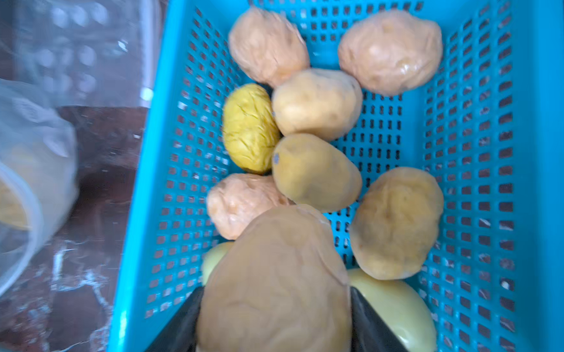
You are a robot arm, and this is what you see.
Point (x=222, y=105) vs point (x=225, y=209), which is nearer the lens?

point (x=225, y=209)

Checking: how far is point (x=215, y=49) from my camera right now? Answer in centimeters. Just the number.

21.6

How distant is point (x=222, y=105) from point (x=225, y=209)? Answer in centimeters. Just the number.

10.8

